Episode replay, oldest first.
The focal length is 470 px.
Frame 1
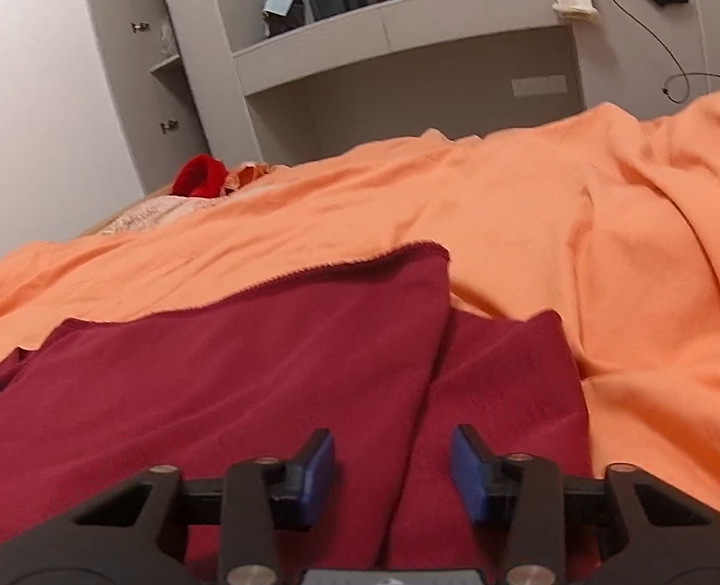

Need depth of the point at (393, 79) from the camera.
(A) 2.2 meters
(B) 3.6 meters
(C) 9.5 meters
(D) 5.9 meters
A
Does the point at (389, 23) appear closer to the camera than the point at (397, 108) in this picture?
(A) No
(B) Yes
B
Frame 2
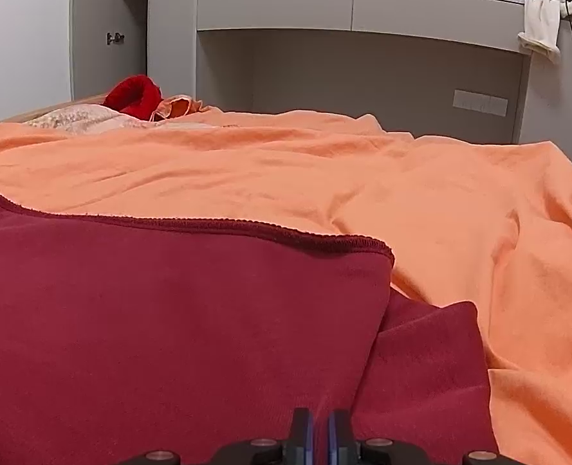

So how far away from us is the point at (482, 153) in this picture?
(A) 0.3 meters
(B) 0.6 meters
B
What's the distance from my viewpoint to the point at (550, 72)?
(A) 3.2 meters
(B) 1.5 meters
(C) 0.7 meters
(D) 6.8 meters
B
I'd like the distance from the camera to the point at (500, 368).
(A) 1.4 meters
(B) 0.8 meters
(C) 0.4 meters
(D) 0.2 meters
D
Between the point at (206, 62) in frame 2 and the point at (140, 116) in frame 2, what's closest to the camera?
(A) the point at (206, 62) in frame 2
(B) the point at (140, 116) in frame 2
B
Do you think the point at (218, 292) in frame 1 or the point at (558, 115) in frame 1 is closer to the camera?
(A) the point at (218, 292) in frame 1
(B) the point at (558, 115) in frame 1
A
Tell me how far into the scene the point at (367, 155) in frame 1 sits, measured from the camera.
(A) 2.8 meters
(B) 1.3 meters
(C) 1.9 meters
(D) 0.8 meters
B
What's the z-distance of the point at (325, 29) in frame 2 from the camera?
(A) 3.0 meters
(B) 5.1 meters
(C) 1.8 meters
C
